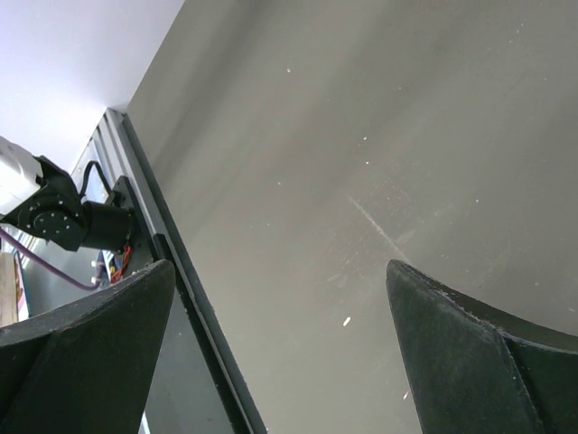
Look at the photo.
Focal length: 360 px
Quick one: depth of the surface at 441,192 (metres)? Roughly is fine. 0.24
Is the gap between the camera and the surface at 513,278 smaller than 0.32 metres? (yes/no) Yes
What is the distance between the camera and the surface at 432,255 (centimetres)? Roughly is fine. 23
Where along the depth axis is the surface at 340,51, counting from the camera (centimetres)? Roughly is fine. 32
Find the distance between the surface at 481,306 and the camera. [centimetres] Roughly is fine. 10
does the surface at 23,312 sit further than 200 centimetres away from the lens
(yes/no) No
